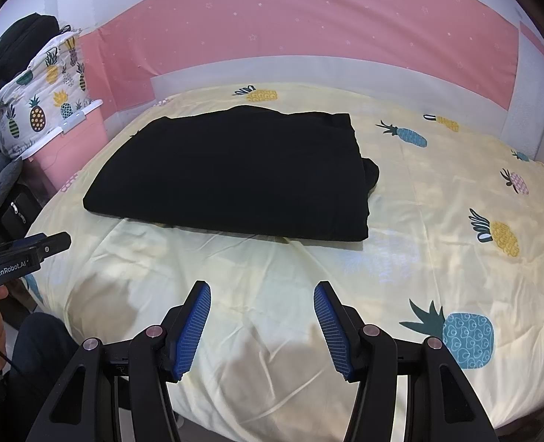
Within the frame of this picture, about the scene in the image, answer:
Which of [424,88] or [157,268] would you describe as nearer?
[157,268]

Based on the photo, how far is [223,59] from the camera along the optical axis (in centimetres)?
75.6

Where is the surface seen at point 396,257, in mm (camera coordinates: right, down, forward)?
(180, 51, 292)

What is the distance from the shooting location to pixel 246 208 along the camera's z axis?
0.999 ft

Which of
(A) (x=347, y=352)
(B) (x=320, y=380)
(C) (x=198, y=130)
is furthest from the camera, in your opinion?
(C) (x=198, y=130)

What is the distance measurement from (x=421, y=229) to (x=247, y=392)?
348 mm

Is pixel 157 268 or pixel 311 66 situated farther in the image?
pixel 311 66

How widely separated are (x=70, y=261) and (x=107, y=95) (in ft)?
3.873

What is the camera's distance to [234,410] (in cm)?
16.4

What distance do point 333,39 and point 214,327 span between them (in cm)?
91.1

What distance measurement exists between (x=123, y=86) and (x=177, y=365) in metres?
1.398

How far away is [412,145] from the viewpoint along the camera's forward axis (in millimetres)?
533

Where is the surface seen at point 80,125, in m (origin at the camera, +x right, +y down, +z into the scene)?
(-0.707, -0.372, 0.574)

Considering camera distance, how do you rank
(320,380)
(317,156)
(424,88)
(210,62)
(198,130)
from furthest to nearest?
(210,62) > (424,88) > (198,130) > (317,156) > (320,380)

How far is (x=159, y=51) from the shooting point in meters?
0.747

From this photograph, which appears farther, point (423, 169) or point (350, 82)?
point (350, 82)

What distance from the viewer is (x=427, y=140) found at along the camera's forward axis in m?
0.550

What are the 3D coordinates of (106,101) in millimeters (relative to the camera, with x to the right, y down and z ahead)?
(-945, -709, 931)

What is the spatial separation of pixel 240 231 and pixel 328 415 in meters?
0.254

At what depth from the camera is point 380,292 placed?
0.257 metres

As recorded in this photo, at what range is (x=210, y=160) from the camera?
0.340 metres

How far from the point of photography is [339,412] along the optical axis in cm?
15.8
